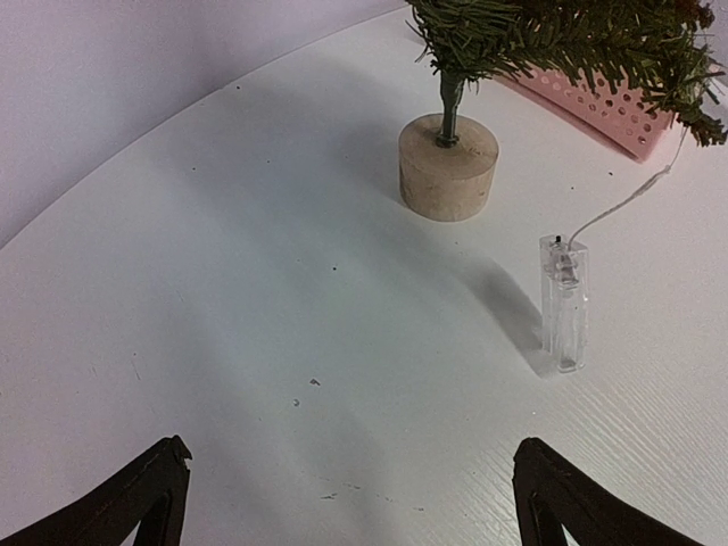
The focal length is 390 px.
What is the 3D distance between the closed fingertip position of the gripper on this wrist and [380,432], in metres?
0.132

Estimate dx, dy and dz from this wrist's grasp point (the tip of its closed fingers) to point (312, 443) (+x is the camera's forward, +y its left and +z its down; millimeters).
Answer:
(123, 25, 54)

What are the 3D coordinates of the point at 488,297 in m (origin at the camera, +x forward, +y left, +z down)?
(0.254, -0.092, 0.021)

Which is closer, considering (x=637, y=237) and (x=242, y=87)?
(x=637, y=237)

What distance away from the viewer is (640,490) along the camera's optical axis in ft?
0.555

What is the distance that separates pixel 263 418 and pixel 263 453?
2.3cm

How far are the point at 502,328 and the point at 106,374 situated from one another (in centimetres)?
29.4

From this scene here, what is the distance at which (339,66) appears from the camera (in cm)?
42.6

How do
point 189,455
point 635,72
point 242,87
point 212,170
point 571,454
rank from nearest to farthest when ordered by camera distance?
1. point 635,72
2. point 571,454
3. point 189,455
4. point 212,170
5. point 242,87

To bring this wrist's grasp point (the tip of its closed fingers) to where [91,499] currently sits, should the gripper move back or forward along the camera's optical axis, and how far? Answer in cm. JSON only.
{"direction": "back", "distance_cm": 3.6}

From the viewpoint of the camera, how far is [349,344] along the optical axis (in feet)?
0.814

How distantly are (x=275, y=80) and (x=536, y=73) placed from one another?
29.9cm

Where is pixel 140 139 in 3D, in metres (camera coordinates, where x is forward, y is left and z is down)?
(0.401, 0.256, -0.153)

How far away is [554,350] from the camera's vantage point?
0.226 m

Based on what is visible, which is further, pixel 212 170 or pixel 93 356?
pixel 212 170

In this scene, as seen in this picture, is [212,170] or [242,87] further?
[242,87]

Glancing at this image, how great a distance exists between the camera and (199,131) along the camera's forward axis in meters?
0.389

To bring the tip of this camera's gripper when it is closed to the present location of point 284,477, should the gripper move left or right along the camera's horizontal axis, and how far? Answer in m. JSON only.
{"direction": "left", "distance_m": 0.041}

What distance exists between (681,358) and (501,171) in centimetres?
21.5

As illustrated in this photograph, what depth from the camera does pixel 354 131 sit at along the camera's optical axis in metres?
0.357

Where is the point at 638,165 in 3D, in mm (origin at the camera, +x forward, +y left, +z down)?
(303, -283, -100)

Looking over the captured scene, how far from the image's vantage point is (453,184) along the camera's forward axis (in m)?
0.255

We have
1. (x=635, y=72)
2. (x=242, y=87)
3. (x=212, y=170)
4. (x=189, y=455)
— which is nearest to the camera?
(x=635, y=72)

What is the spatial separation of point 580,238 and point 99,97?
510mm

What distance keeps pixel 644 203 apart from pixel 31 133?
63.6 centimetres

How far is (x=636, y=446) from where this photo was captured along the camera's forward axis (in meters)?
0.185

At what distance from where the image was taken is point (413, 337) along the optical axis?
24.6 cm
